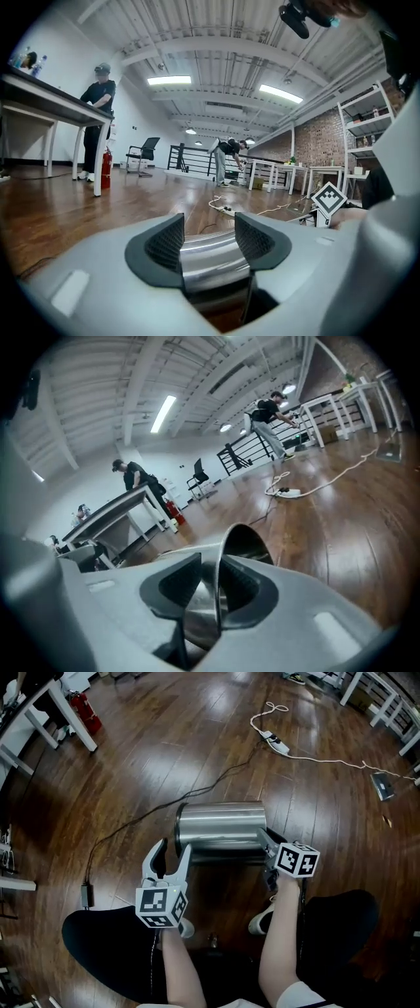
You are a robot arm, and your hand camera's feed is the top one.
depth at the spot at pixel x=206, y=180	301.8 cm
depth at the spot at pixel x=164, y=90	299.6 cm
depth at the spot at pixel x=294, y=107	259.4 cm
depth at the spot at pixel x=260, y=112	356.7 cm
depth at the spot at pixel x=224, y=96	294.3 cm
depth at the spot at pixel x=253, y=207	112.7 cm
